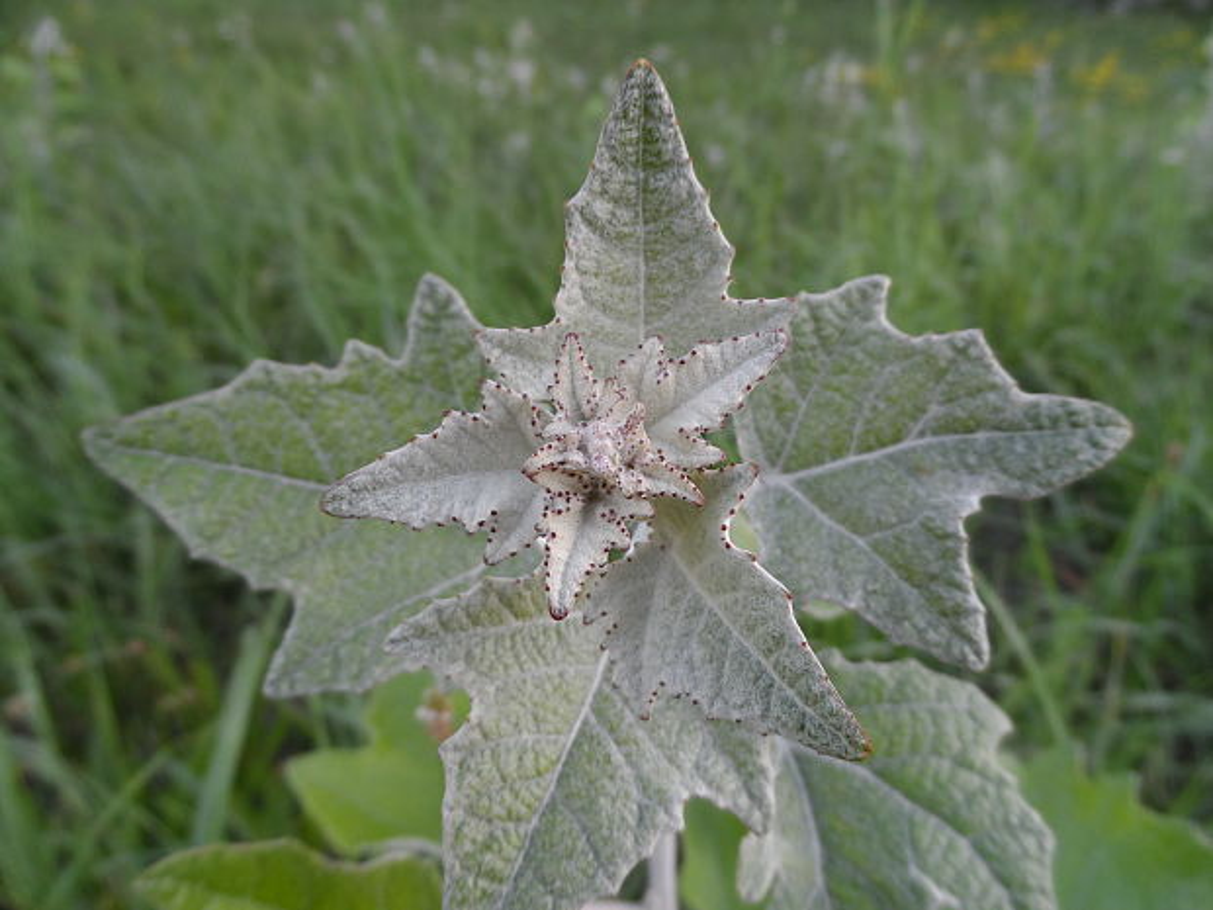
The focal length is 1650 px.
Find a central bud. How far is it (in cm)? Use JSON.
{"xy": [595, 453], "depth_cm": 26.7}
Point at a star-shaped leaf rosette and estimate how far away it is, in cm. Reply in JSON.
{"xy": [628, 443], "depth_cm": 27.2}
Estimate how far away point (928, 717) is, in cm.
34.2
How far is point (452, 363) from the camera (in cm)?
32.7
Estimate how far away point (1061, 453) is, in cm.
29.5
